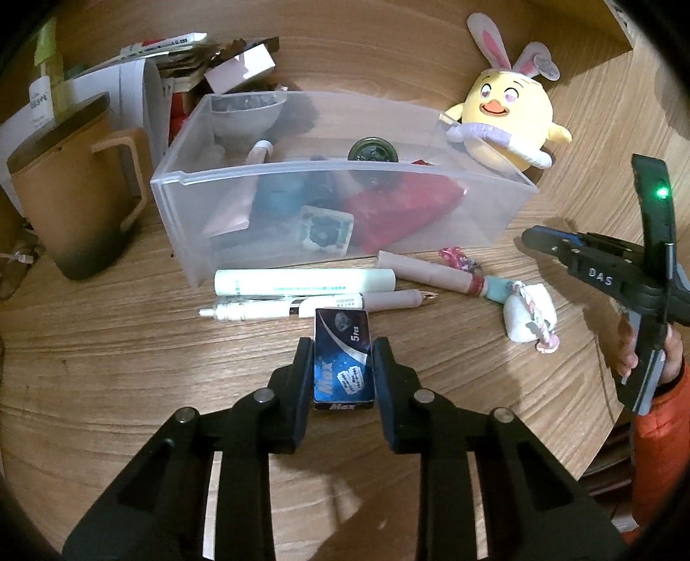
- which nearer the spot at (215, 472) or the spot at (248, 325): spot at (215, 472)
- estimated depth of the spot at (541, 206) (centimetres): 32
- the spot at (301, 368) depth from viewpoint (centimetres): 9
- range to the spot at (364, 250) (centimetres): 18
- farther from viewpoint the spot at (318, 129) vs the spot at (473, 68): spot at (473, 68)
